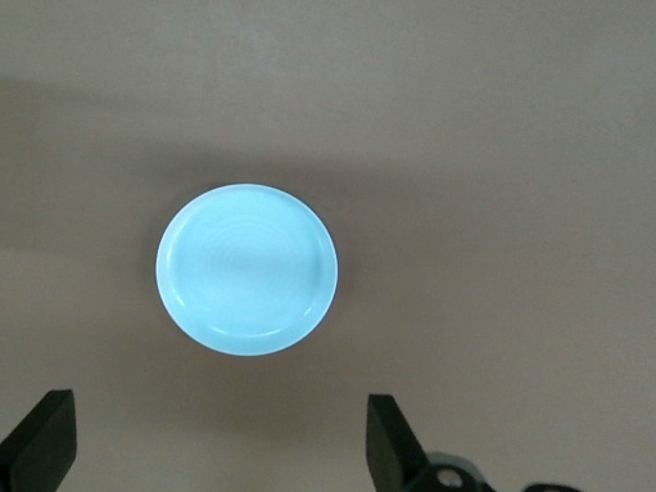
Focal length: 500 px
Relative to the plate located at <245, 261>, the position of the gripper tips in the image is lower.
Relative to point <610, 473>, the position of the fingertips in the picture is higher.
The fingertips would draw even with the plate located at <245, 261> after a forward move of 34.9 centimetres.
